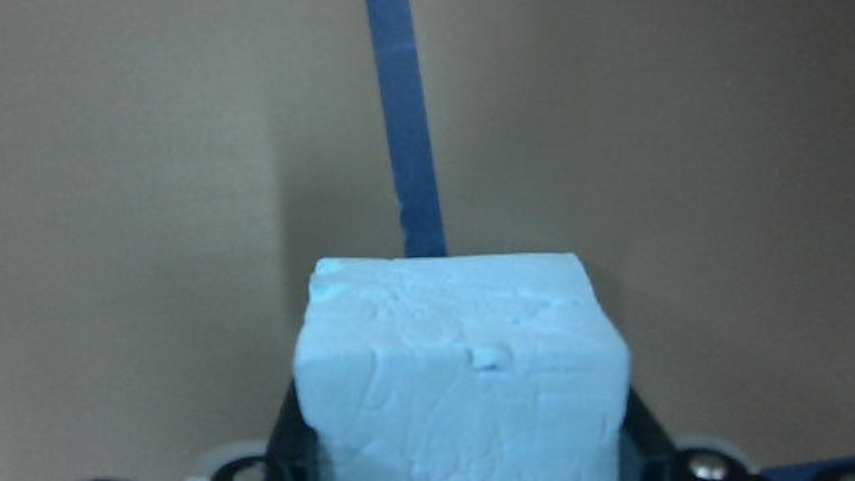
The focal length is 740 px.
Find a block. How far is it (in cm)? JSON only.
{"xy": [464, 379], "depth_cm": 12.1}
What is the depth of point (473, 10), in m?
0.169
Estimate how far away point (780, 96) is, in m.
0.171
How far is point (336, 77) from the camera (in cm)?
17.2
